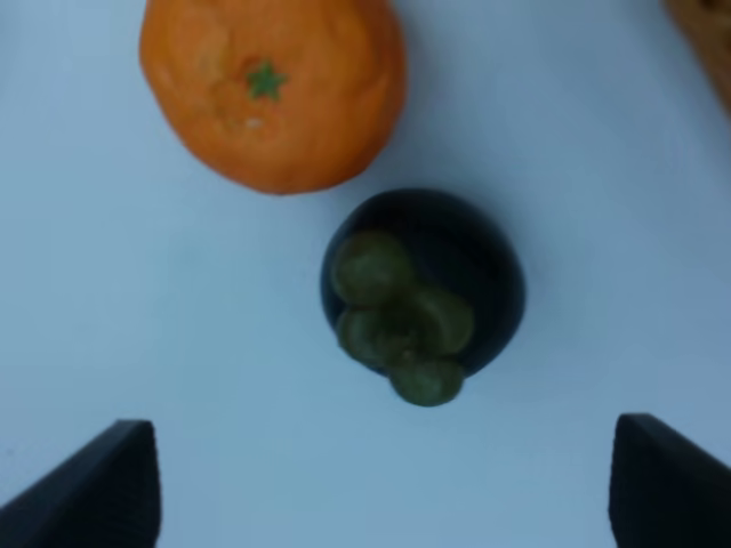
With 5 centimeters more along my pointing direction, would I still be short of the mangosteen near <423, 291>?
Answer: Yes.
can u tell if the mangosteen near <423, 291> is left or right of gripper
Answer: Right.
